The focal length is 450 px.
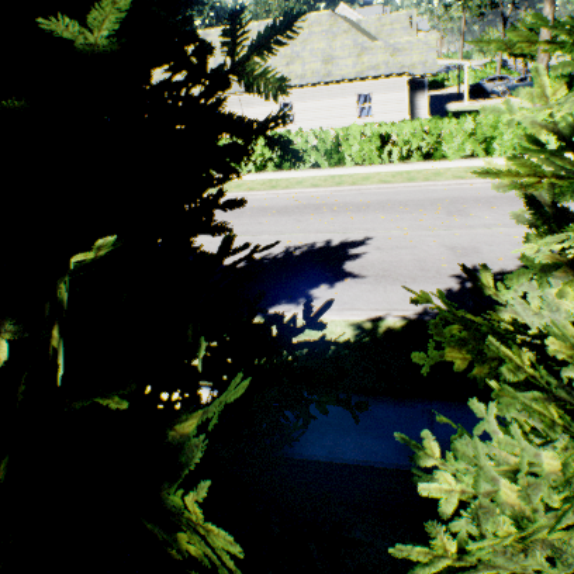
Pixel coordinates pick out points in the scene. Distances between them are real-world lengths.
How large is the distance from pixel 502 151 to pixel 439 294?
1704cm

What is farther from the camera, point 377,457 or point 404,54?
point 404,54

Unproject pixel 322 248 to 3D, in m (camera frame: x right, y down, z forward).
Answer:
(0.96, -1.06, 11.61)

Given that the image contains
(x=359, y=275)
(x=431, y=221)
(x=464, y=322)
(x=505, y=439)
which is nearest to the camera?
(x=505, y=439)

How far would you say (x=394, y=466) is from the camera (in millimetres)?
4626

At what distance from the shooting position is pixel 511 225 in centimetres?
1115

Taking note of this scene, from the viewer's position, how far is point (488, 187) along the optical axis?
14210 mm

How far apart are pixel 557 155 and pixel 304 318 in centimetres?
265

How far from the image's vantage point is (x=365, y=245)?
11375 millimetres

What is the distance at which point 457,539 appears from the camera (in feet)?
8.93

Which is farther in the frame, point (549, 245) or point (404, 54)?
point (404, 54)

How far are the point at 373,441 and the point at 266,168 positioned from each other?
1833 cm

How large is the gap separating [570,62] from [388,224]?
10.8m

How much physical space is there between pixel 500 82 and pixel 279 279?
37.5 meters

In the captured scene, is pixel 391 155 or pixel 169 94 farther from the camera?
pixel 391 155

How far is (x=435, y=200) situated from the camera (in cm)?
1378

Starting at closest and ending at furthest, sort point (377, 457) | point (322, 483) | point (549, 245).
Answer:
point (549, 245) → point (377, 457) → point (322, 483)

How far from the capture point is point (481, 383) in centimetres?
299

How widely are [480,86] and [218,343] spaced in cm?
4216

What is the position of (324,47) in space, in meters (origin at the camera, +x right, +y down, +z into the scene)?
(2.43, -15.54, 27.08)

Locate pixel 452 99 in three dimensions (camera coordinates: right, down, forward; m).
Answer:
(15.34, -17.40, 38.78)

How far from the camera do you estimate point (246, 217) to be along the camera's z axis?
48.8 ft

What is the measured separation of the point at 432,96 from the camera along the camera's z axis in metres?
43.3
